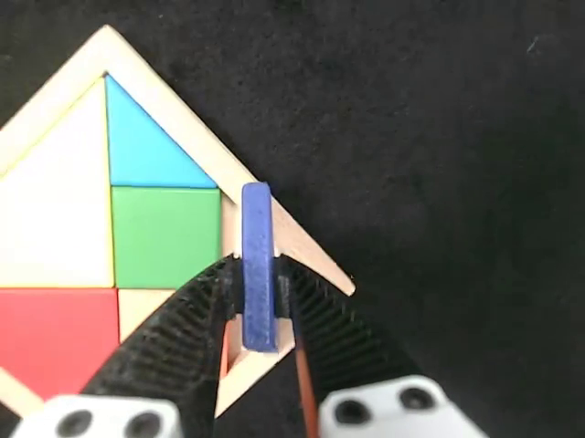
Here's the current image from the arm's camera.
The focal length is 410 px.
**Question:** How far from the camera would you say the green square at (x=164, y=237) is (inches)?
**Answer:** 5.7 inches

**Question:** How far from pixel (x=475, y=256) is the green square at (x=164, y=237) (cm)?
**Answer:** 11.8 centimeters

